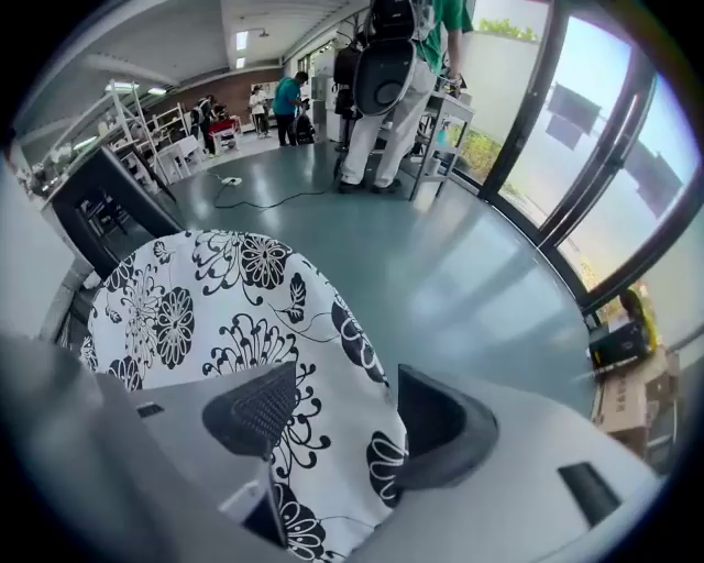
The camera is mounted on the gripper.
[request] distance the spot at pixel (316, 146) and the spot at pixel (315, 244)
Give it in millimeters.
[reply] 2056 mm
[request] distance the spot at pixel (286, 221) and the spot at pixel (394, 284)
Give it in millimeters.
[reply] 697 mm
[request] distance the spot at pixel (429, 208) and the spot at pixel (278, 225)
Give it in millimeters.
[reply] 1052 mm
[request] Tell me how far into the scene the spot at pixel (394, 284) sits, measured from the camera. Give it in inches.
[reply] 27.8 in
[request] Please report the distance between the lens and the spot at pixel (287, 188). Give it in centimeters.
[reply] 113.2 cm
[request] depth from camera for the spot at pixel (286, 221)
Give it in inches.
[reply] 35.4 in
